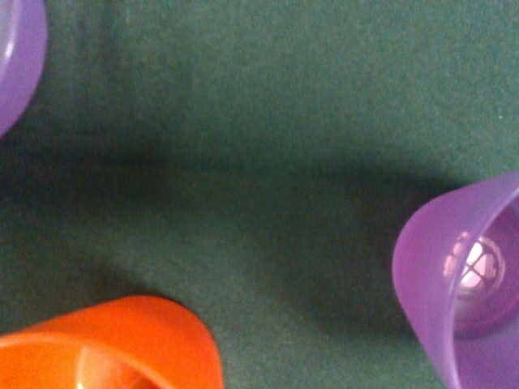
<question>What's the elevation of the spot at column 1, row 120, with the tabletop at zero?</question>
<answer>Roughly 0.8 inches</answer>
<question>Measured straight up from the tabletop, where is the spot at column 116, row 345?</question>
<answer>Roughly 3.2 inches</answer>
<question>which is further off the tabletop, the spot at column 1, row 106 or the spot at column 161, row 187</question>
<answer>The spot at column 1, row 106</answer>
